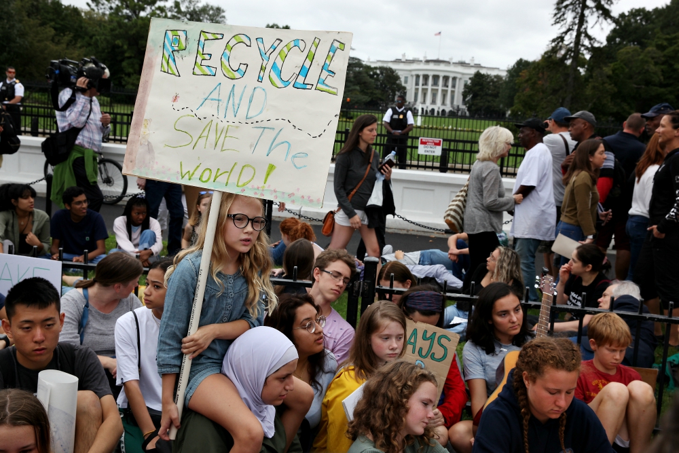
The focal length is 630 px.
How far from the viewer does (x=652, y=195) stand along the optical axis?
5859mm

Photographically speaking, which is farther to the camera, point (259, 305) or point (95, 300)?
point (95, 300)

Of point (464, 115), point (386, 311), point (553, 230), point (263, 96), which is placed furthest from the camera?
point (464, 115)

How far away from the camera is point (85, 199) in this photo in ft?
22.6

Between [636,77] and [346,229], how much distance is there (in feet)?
117

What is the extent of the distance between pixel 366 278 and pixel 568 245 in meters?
2.89

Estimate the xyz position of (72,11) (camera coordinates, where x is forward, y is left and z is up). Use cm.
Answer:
(5531, 2342, 1887)

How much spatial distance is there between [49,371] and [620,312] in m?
3.32

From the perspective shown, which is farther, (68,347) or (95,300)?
(95,300)

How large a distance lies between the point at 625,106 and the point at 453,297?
36943mm

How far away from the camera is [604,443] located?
300 centimetres

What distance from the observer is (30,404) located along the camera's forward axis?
2.36m

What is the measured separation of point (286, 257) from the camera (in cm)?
497

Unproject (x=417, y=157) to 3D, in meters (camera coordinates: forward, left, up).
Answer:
(12.34, -1.53, 1.35)

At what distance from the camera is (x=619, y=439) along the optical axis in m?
3.74

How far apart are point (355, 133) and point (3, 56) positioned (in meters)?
36.4

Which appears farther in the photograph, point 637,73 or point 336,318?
point 637,73

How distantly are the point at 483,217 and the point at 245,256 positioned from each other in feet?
13.4

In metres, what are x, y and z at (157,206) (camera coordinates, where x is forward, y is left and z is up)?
(8.09, 2.33, 0.25)

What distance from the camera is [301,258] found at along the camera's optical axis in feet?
16.2

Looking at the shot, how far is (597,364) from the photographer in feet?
12.6

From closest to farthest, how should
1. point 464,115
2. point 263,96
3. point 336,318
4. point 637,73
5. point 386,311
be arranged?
point 263,96 → point 386,311 → point 336,318 → point 464,115 → point 637,73

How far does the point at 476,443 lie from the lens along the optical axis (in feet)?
9.60
